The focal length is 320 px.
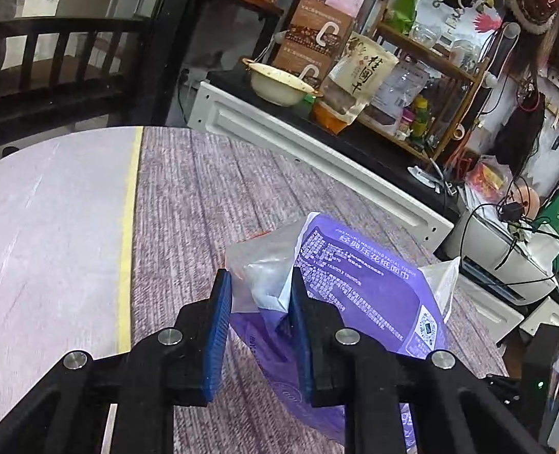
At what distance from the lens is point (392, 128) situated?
2.901 ft

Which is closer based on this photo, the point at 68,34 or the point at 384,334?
the point at 384,334

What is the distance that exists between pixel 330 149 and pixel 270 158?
24.1cm

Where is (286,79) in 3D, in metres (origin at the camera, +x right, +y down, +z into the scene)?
(0.022, -0.378, 0.755)

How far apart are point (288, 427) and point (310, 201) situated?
36.5 centimetres

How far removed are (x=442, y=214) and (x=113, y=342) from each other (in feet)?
2.56

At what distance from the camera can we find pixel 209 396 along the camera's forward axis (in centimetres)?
6.8

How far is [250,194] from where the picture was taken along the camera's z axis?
45.9cm

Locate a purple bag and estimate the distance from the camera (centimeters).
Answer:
(367, 300), 13.6 centimeters

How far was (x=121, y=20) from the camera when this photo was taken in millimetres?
960

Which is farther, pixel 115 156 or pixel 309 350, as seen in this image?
pixel 115 156

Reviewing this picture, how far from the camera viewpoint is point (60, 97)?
923 mm

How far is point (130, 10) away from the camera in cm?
104.6

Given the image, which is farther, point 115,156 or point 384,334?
point 115,156

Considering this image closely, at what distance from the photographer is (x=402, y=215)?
771mm

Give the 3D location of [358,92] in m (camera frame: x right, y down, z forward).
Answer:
(0.205, -0.334, 0.731)

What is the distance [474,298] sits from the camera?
0.81 metres

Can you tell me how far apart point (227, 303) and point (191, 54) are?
4.517 ft
